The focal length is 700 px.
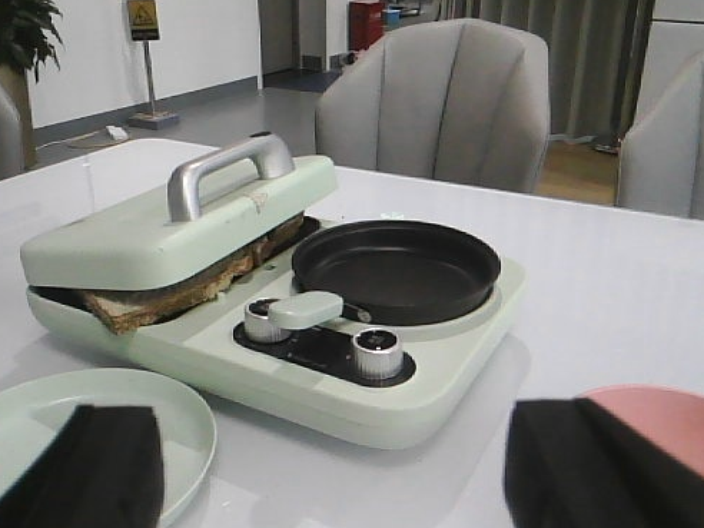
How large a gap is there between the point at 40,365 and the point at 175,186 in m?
0.19

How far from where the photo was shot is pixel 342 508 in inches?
16.53

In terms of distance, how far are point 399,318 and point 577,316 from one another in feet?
0.73

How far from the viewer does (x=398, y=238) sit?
24.68 inches

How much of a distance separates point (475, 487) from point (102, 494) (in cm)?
38.9

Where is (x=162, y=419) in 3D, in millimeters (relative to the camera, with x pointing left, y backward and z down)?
(131, -482, 108)

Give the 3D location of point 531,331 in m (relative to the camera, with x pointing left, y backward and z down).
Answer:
(-0.153, -0.613, 0.058)

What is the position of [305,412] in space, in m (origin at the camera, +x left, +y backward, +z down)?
(0.029, -0.441, 0.093)

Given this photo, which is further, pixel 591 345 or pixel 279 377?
pixel 591 345

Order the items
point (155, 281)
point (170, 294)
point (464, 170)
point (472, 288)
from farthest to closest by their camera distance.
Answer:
point (464, 170)
point (472, 288)
point (170, 294)
point (155, 281)

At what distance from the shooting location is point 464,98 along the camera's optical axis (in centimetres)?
141.0

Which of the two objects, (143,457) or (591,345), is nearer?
(143,457)

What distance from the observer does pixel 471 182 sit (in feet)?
4.64

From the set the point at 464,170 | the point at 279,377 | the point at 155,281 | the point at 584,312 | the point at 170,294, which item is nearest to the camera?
the point at 279,377

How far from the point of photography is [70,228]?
21.91 inches

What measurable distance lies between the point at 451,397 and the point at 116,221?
29.6 centimetres

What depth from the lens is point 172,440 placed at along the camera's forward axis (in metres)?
0.46

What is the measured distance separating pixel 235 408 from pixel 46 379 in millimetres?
136

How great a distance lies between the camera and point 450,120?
1439mm

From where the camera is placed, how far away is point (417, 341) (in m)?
0.48

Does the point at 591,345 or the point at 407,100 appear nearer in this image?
the point at 591,345

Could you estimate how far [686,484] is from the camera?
7.9 centimetres

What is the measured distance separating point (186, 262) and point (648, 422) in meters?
0.31
